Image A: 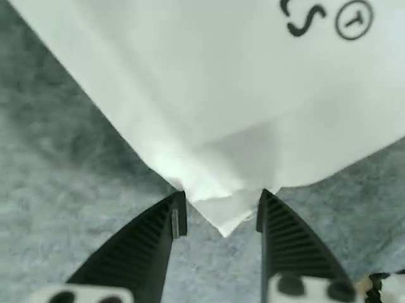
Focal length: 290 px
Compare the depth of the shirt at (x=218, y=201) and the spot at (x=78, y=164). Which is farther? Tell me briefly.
The shirt at (x=218, y=201), by depth.
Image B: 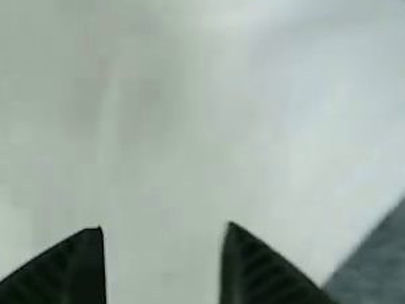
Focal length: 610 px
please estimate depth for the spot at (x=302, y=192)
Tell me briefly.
Estimated at 17.6 cm.
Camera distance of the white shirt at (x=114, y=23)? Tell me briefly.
17.2 cm or so.
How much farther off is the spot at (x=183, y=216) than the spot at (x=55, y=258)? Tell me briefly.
Estimated 6.2 cm.
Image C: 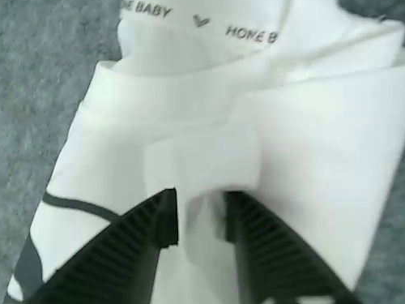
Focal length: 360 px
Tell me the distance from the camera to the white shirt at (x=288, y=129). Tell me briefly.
Maybe 12.8 cm.
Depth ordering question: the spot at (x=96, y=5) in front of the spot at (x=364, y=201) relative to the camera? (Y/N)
N
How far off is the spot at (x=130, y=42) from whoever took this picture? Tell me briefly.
Looks like 14.0 cm.
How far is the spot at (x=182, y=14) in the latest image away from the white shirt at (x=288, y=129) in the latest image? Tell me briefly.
5.6 cm or so.
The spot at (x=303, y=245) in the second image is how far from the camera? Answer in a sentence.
That's 17.8 cm.
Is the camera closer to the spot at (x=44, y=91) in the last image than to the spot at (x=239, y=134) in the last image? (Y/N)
N
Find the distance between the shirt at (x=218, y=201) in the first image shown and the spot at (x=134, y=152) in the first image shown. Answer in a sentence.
They're about 4.6 cm apart.
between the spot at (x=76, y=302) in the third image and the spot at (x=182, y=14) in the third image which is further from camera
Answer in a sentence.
The spot at (x=182, y=14) in the third image is the more distant one.
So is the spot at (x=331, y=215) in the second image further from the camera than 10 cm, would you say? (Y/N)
Y
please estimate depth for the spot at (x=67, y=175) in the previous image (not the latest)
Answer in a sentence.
It's 17.9 cm away.
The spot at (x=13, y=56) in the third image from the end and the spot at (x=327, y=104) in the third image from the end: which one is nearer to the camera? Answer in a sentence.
The nearer one is the spot at (x=13, y=56) in the third image from the end.
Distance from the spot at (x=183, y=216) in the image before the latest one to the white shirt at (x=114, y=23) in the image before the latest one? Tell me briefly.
Approximately 6.0 cm.
